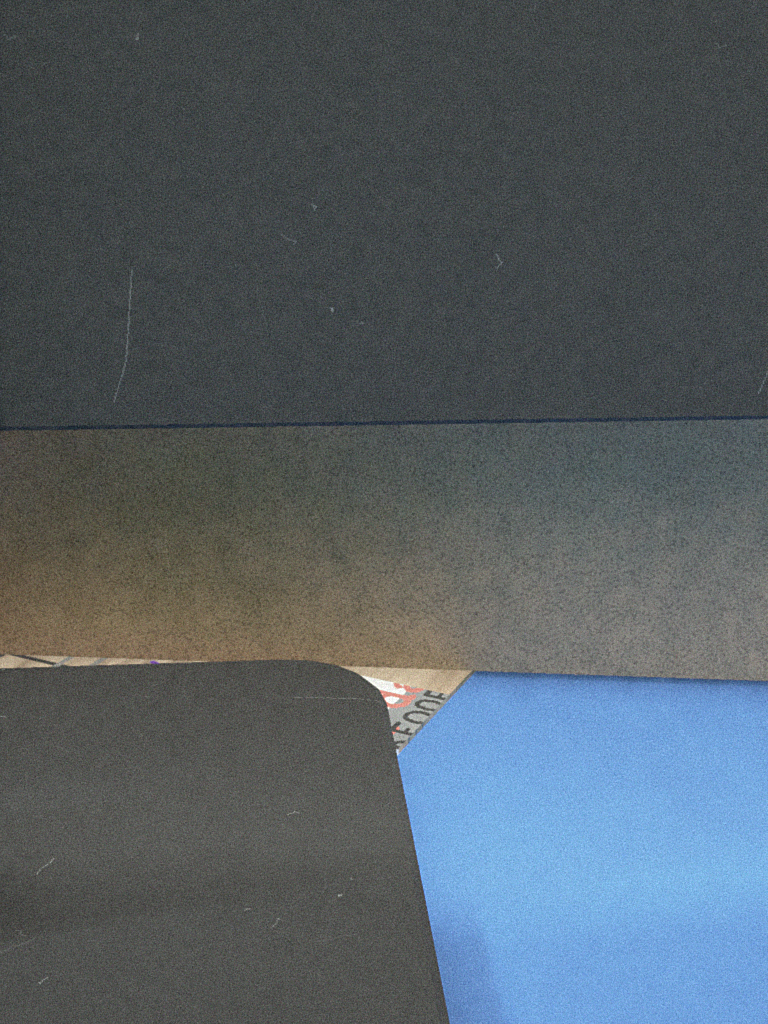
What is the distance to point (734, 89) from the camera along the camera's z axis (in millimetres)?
203

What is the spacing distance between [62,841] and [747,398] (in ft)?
0.515

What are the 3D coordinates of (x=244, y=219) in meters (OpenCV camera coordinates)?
(-0.023, -0.049, 0.202)

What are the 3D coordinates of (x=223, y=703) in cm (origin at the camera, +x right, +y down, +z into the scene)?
(-3.9, 4.7, 29.8)

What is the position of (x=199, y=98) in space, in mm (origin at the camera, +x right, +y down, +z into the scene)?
(-30, -67, 196)

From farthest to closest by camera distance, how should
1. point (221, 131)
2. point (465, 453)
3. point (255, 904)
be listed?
point (465, 453), point (255, 904), point (221, 131)

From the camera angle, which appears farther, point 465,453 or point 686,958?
point 465,453

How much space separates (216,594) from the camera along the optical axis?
13.29 inches

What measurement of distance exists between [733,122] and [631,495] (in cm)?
13.2

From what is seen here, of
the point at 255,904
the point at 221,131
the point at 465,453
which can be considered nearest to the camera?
the point at 221,131

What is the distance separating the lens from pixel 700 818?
0.891ft

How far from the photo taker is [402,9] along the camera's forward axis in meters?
0.194

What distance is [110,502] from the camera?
1.087 ft

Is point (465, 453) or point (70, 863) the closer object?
point (70, 863)

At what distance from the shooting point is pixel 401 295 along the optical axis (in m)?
0.208

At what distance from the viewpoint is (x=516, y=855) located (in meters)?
0.257

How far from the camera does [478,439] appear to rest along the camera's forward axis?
0.319 meters

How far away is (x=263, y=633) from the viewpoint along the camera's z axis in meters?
0.340

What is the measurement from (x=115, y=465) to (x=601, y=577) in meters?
0.135

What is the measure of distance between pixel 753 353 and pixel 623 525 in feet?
0.365

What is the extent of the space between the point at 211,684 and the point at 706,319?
15.8 centimetres

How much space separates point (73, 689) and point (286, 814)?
8.1 cm

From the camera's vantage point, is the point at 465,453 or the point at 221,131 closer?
the point at 221,131
